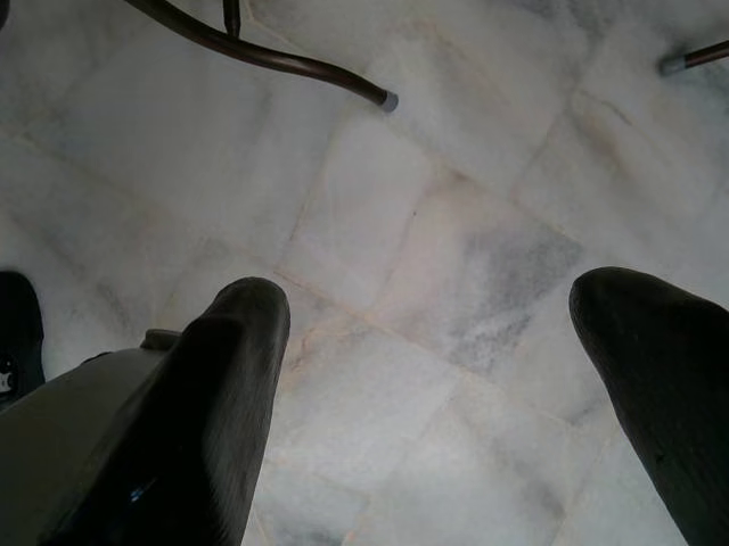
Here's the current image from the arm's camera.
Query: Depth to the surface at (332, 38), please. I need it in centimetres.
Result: 63.1 centimeters
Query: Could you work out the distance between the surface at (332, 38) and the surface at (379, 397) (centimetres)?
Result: 50.5 centimeters
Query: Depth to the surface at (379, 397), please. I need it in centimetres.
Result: 65.2 centimeters
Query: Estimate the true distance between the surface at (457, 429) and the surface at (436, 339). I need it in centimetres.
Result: 13.6 centimeters
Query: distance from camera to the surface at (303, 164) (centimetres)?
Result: 63.1 centimeters
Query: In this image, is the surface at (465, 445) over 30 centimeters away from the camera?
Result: yes
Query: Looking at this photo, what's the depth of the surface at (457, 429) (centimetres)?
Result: 66.8 centimeters
